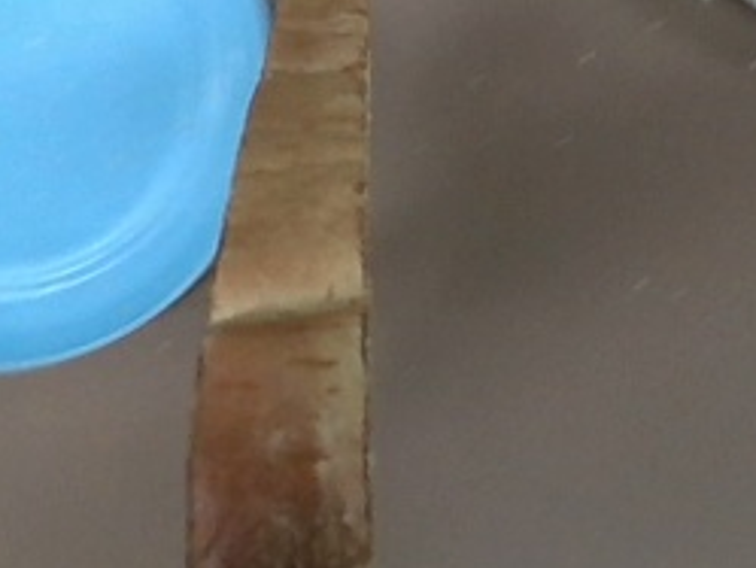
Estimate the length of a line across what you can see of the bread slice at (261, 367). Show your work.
Real size ~ 1.8 cm
Edges: (198, 367), (368, 367)
Size in pixels = 368 - 198 = 170 px
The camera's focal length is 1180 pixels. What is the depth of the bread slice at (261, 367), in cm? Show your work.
Depth = focal length * real size / size in pixels = 1180 * 1.8 / 170 = 12.5 cm
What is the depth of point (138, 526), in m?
0.44
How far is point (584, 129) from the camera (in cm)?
40.3
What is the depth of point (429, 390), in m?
0.43
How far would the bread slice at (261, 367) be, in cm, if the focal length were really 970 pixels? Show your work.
Depth = focal length * real size / size in pixels = 970 * 1.8 / 170 = 10.3 cm
